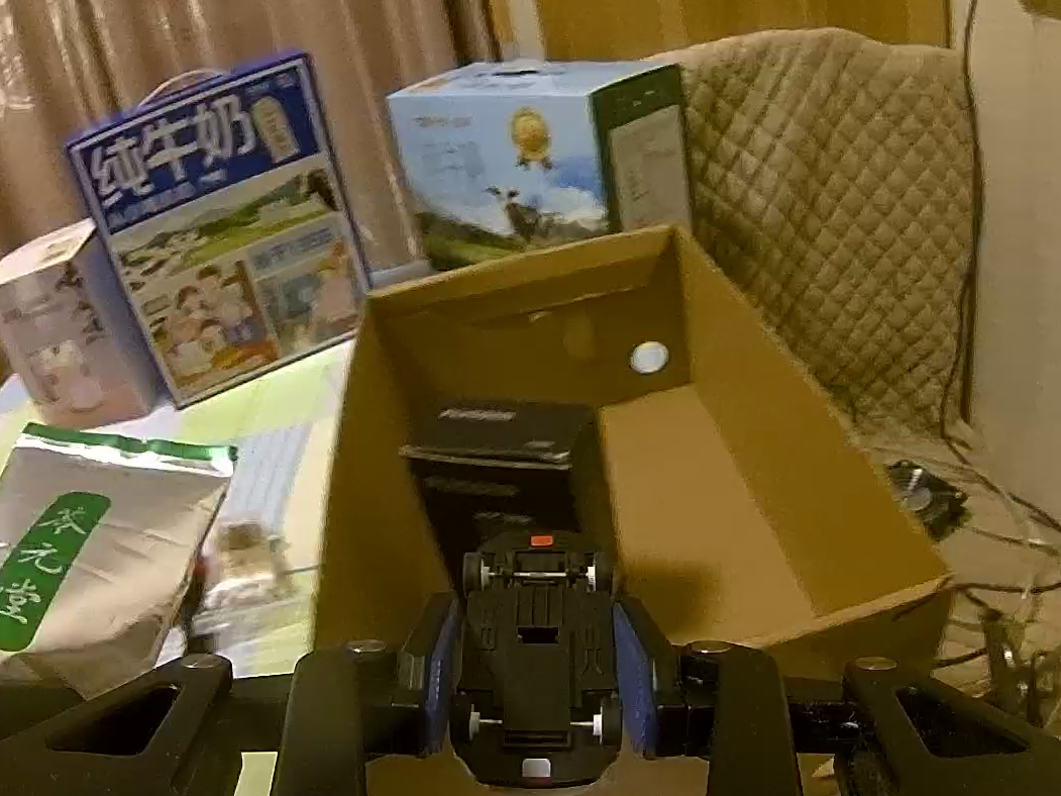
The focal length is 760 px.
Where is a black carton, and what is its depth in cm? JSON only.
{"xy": [494, 466], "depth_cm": 32.1}
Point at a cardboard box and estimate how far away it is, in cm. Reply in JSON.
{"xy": [516, 156], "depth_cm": 63.4}
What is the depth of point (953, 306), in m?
0.853
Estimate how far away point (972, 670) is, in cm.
56.6
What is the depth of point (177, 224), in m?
0.601
